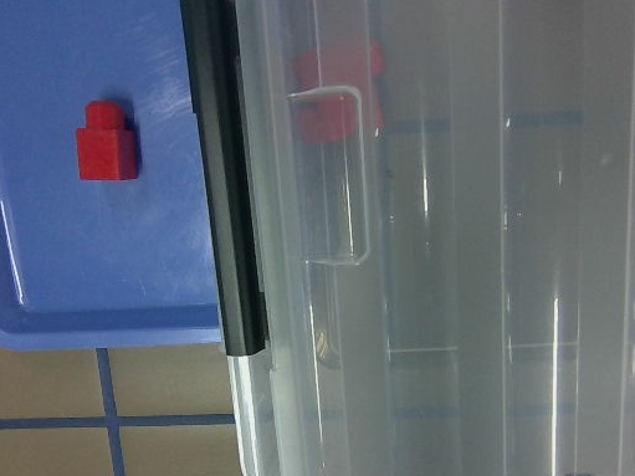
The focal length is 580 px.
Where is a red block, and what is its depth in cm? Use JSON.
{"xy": [106, 141], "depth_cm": 42.0}
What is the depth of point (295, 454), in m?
0.324
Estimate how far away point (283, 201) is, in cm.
28.8
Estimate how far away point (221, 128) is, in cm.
27.2
